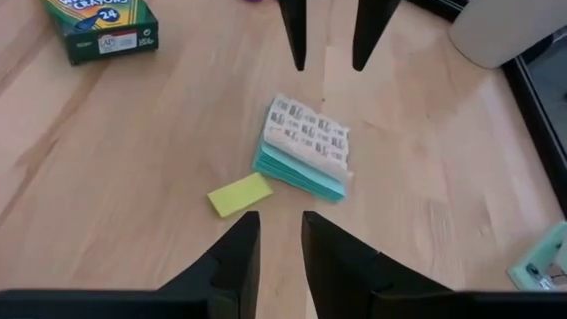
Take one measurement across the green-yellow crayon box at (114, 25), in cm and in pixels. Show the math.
Real size ≈ 7.1 cm
Endpoints: (56, 25), (157, 25)
Size in pixels = 157 - 56 = 101 px
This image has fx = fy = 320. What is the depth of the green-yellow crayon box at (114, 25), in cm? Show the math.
Distance from the camera = focal length · real size / size in pixels = 320 · 7.1 / 101 = 22.5 cm
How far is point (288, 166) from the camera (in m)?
0.24
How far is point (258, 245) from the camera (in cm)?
8.6
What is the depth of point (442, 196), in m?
0.30
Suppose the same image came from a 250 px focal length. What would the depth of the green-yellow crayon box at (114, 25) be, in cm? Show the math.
Distance from the camera = focal length · real size / size in pixels = 250 · 7.1 / 101 = 17.6 cm
